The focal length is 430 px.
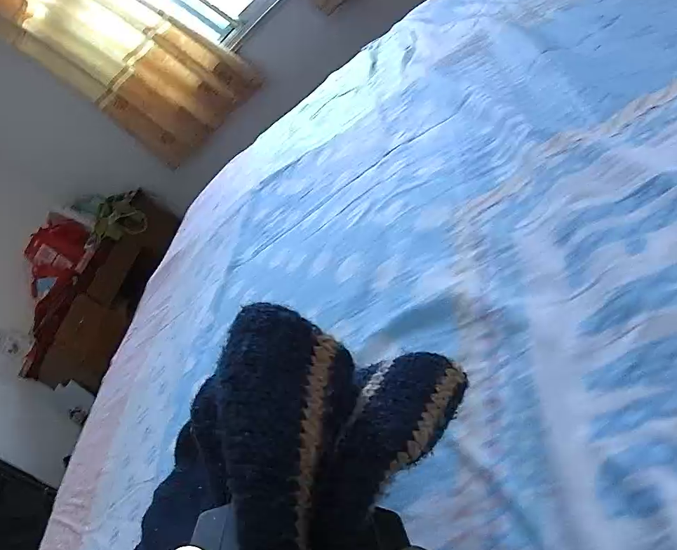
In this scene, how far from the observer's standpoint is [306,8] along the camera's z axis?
5.392 feet

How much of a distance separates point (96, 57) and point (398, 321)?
90.23 inches

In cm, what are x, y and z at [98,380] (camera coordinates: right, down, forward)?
(-112.1, 46.1, 177.3)

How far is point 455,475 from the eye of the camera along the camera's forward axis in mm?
180

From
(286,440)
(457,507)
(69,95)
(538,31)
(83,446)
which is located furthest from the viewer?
(69,95)

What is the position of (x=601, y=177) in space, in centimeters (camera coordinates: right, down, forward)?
(15.9, -6.6, 22.5)

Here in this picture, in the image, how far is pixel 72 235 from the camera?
2291mm

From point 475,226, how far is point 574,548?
0.683 feet

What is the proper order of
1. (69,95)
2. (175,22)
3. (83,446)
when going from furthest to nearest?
(69,95)
(175,22)
(83,446)

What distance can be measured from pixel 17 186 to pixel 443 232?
10.013 ft

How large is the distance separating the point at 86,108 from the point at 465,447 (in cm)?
258.9

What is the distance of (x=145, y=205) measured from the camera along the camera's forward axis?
2425 millimetres

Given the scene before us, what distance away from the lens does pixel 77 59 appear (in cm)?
178.4

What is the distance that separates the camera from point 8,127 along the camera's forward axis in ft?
6.881

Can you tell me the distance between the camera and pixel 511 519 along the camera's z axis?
147 millimetres

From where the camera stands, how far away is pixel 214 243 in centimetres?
80.8

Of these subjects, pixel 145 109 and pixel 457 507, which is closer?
pixel 457 507

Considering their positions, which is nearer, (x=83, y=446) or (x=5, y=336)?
(x=83, y=446)

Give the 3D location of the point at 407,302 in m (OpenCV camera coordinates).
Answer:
(0.046, 0.017, 0.287)

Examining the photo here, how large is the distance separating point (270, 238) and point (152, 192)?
85.20 inches

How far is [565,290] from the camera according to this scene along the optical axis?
0.202 meters

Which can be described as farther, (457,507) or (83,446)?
(83,446)

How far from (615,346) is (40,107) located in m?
2.847
